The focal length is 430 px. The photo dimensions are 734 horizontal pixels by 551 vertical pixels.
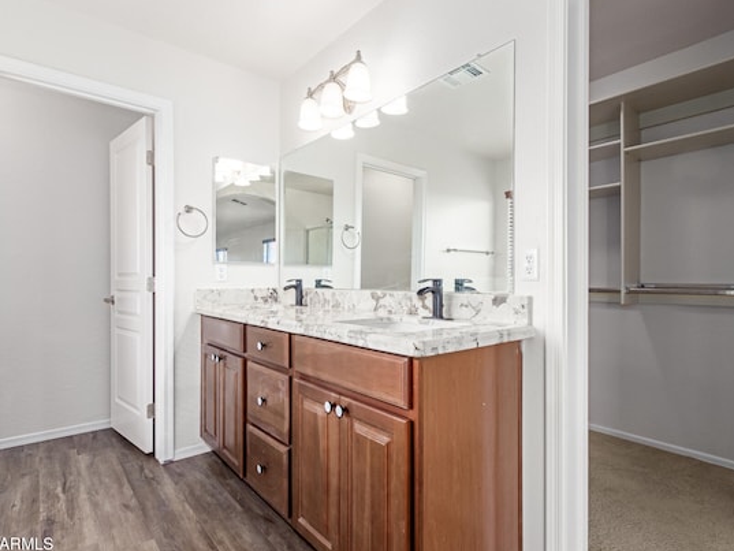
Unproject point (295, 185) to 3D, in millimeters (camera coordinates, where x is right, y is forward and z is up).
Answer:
(-464, 2885, 598)

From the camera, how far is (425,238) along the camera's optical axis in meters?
1.95

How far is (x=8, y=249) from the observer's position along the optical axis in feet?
9.57

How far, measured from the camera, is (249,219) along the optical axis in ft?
9.64

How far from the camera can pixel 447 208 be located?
1899 millimetres

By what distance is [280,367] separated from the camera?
1.81 metres

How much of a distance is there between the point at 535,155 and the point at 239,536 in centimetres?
191

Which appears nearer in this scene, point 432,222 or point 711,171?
point 432,222

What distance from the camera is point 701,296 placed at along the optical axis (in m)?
2.45

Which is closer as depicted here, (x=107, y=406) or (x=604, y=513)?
(x=604, y=513)

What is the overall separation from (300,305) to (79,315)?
5.39 feet

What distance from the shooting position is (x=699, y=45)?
2.36m

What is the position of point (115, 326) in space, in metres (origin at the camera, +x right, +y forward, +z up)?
(-1.72, 3.07, -0.35)

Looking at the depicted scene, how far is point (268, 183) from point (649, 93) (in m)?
2.49

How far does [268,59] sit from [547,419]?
262cm

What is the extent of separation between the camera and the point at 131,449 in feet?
9.14

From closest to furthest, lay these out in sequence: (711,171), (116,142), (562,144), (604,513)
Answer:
(562,144) < (604,513) < (711,171) < (116,142)

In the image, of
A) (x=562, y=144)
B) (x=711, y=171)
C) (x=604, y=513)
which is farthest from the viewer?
(x=711, y=171)

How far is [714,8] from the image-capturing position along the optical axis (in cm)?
206

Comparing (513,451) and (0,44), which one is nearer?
(513,451)

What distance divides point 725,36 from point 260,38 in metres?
2.62

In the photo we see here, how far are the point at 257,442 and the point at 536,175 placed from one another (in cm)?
163

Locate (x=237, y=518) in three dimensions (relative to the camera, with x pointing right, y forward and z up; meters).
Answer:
(-0.57, 1.94, -1.08)
